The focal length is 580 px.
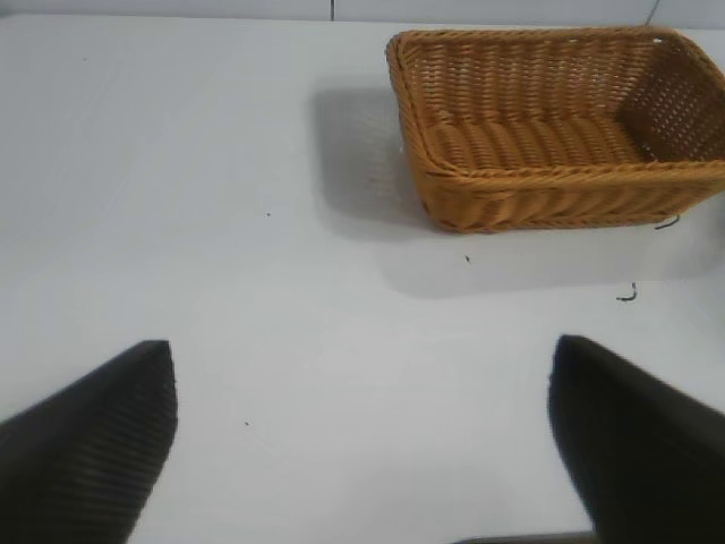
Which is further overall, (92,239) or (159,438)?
(92,239)

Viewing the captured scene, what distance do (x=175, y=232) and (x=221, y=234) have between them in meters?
0.04

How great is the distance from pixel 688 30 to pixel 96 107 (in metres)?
0.67

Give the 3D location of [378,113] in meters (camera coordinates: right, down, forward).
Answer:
(0.009, -0.139, 0.569)

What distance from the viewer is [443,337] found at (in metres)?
0.41

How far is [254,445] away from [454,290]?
181 millimetres

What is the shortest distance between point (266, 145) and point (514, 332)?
0.897ft

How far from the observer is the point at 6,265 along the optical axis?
0.43m

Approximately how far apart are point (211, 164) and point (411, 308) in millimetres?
219

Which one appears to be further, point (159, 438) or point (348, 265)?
point (348, 265)

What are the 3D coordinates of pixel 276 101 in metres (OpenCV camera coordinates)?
(-0.090, -0.151, 0.571)

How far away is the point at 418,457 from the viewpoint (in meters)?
0.36

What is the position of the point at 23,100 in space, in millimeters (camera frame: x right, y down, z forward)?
(-317, -143, 540)

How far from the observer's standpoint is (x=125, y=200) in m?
0.47

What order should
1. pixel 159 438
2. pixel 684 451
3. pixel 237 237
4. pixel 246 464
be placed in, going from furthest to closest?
pixel 237 237 → pixel 246 464 → pixel 159 438 → pixel 684 451

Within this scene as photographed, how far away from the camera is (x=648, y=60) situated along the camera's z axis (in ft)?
1.74

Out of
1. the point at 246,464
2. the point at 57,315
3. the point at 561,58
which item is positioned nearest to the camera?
the point at 246,464

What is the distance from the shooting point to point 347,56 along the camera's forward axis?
2.065 feet

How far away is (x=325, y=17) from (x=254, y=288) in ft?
1.26

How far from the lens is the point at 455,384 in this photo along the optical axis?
0.39 metres

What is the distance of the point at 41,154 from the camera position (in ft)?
1.63

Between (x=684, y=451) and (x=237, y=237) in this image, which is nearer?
(x=684, y=451)

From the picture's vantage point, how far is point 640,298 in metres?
0.45
